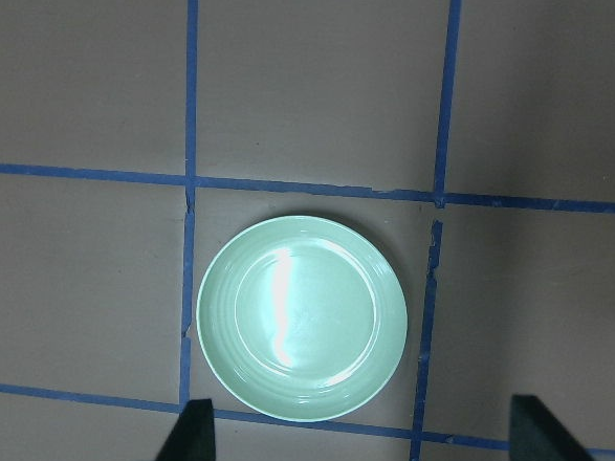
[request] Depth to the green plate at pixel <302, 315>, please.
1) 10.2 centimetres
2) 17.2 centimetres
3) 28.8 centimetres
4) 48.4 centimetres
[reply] 4
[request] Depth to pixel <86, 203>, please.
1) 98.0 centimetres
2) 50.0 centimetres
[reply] 2
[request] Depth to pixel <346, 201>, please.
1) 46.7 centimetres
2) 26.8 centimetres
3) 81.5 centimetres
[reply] 1
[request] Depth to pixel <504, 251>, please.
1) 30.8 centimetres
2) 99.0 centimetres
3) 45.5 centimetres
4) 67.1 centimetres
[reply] 3
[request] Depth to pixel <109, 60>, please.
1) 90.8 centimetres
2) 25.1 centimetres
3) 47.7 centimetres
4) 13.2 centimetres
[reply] 3
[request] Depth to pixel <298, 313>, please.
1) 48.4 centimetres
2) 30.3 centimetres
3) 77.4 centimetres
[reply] 1
